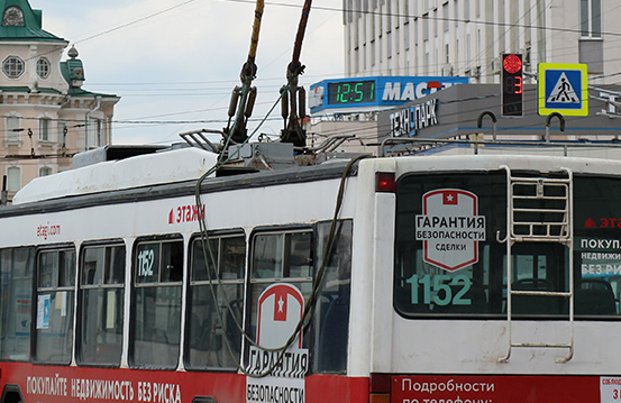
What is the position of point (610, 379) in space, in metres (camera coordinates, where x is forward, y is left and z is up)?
(12.20, -1.91, -1.14)

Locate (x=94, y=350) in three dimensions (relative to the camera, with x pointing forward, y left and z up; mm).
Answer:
(15747, 1788, -1239)

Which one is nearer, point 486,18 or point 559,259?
point 559,259

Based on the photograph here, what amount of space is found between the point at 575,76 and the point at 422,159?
42.0 m

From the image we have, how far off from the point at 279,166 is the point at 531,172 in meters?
2.24

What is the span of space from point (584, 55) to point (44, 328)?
51.8 meters

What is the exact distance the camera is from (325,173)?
12.4 metres

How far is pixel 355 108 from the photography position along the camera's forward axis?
6983 centimetres

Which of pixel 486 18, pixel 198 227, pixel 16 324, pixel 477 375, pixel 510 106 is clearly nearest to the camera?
pixel 477 375

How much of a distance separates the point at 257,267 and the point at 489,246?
6.28 ft

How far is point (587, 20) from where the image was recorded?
220ft

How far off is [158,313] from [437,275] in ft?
11.1

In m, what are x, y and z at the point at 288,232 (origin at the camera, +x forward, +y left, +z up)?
(12.88, 0.15, -0.21)

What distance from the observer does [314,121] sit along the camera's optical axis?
251 feet

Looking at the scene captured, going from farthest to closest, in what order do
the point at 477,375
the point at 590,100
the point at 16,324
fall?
the point at 590,100, the point at 16,324, the point at 477,375

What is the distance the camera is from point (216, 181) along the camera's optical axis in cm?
1388

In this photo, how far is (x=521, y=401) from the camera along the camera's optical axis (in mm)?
12016

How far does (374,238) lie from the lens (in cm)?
1185

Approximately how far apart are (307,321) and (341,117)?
5747 cm

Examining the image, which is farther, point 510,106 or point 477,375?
point 510,106

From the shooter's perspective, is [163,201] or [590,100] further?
[590,100]

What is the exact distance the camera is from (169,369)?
14.4m

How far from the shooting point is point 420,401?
1185 cm
